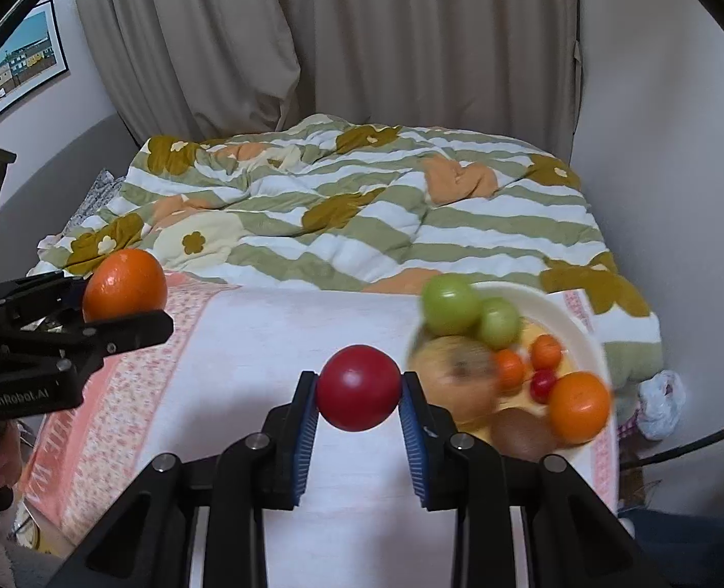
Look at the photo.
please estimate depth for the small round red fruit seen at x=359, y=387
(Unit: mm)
104 millimetres
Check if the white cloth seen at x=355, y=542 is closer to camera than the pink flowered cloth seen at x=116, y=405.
Yes
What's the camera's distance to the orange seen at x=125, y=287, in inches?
4.9 inches
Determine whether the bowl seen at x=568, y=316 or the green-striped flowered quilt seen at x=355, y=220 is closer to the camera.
The bowl
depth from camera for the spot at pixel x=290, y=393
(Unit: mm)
287 millimetres
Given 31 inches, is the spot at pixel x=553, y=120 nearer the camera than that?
No
